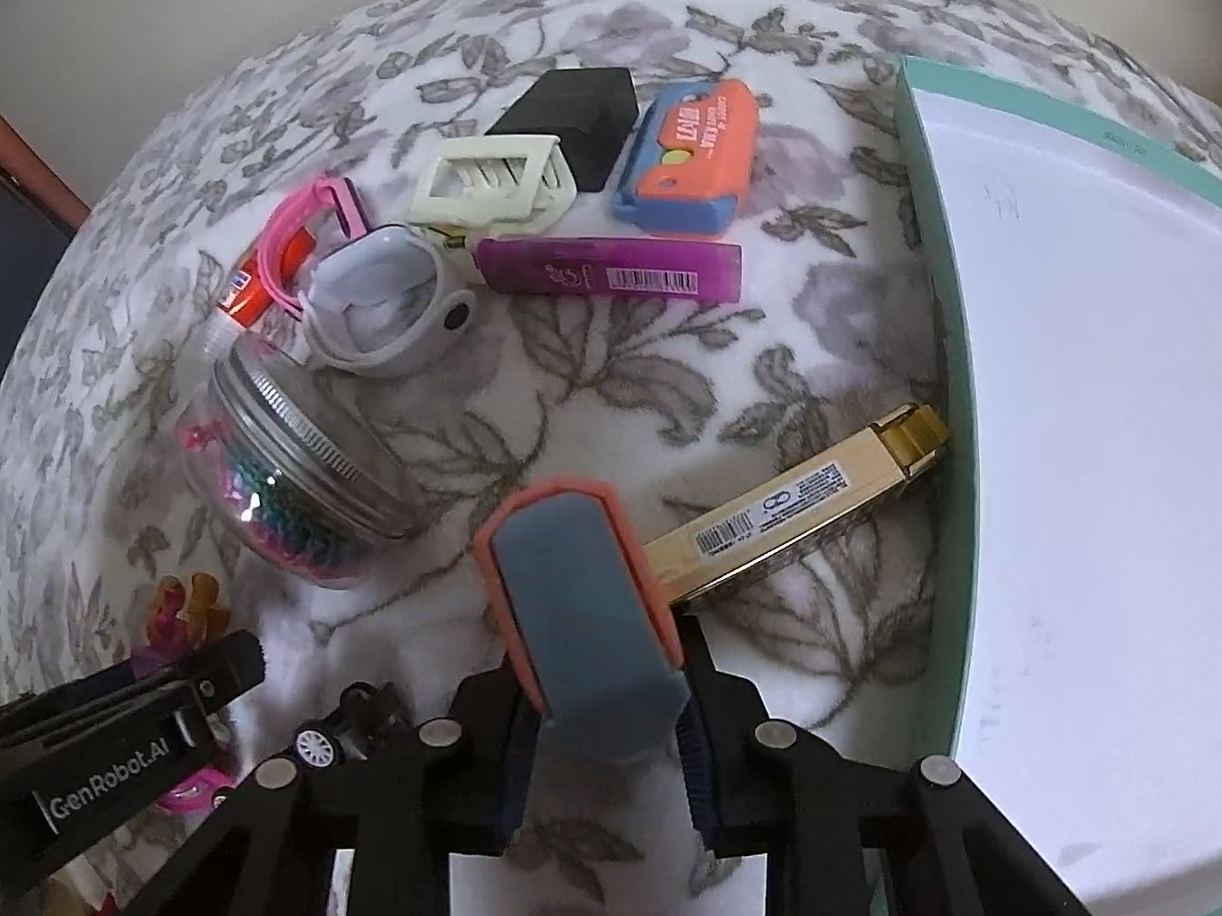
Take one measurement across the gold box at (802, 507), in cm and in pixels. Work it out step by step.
Physical span ≈ 1.5 cm
Edges: (783, 472), (816, 533)
Span in the image = sqrt((816 - 783)^2 + (533 - 472)^2) = 69 px
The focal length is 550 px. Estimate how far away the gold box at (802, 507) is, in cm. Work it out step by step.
Depth = focal length * physical span / span in the image = 550 * 1.5 / 69 = 12.0 cm
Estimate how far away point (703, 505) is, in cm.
13.9
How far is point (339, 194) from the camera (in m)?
0.184
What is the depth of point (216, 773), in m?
0.133
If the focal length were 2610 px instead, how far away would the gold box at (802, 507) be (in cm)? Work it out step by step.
Depth = focal length * physical span / span in the image = 2610 * 1.5 / 69 = 56.7 cm
